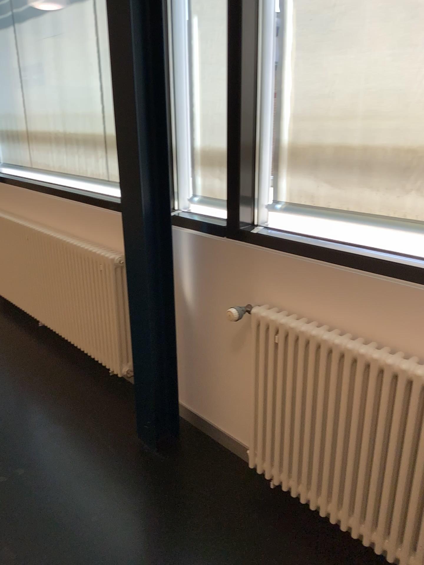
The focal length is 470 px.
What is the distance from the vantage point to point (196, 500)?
2.03 m

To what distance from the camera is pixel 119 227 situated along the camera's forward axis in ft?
9.08

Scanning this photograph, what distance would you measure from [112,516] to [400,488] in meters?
1.14

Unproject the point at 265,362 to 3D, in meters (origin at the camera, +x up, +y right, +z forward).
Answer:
(-0.35, 0.22, 1.94)

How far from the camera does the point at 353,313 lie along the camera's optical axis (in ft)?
5.41

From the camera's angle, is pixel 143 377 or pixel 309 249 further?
pixel 143 377

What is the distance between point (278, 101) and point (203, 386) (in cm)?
144

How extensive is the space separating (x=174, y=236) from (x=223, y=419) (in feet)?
3.21

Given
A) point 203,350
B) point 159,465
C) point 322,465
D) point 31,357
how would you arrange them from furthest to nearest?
point 31,357
point 203,350
point 159,465
point 322,465

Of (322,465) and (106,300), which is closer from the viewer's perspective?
(322,465)

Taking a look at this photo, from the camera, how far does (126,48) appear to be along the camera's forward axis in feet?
5.91

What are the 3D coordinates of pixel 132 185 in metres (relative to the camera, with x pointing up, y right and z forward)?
(0.38, -0.33, 1.99)

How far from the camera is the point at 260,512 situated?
1959 millimetres

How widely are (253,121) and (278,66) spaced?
0.22 m

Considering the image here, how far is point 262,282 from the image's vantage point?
197cm

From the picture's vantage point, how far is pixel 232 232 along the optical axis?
2066 mm

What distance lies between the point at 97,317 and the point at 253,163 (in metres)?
1.58

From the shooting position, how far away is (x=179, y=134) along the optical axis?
76.9 inches

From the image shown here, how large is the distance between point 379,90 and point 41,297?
9.58 ft

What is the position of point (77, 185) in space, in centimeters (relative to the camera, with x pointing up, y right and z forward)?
(61, -90, 318)

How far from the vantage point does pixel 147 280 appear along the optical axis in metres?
2.14

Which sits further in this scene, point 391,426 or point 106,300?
point 106,300

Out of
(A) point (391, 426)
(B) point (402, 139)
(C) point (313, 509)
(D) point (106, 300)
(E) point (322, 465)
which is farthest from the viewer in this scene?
(D) point (106, 300)
